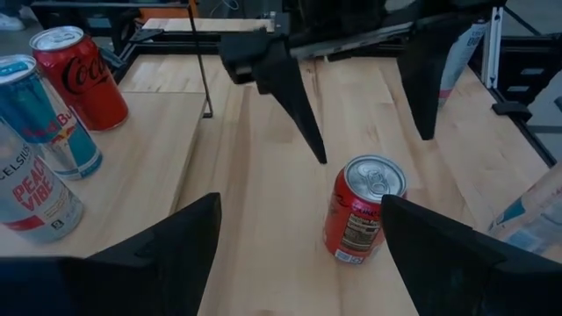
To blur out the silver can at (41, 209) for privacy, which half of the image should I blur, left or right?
Left
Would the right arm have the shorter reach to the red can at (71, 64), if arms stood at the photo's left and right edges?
No
